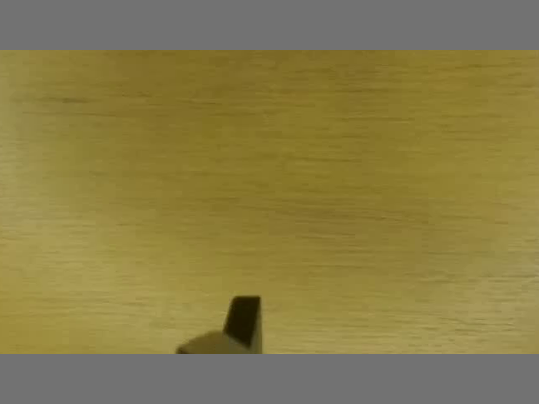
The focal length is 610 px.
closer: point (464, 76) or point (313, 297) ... Point (464, 76).
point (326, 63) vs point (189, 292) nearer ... Point (326, 63).
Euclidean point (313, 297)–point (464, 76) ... 14 centimetres.
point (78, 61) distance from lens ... 31 centimetres.
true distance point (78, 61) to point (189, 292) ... 13 centimetres.
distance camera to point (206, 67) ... 29 centimetres.
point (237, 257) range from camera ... 33 centimetres.
